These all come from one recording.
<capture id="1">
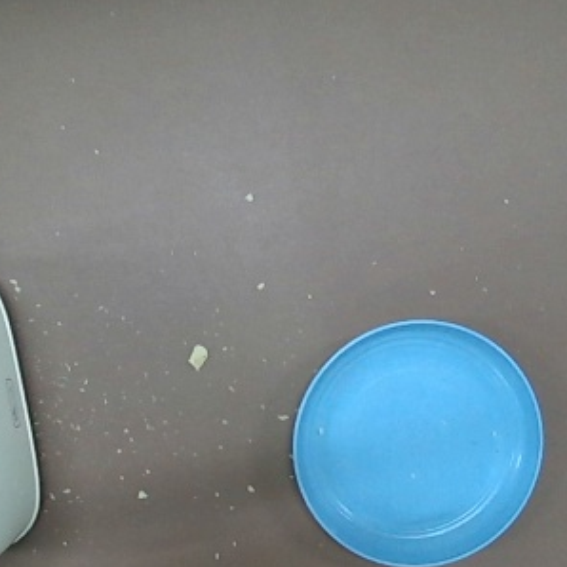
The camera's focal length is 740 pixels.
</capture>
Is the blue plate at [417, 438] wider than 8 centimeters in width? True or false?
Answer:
true
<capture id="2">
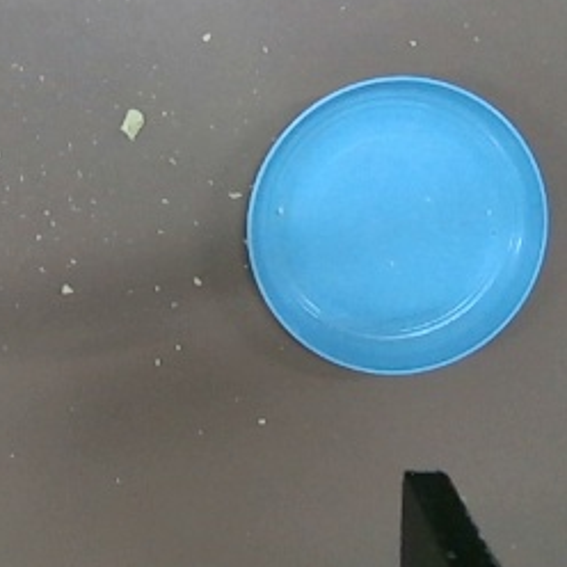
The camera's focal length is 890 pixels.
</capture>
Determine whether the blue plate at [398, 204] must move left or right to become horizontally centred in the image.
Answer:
left
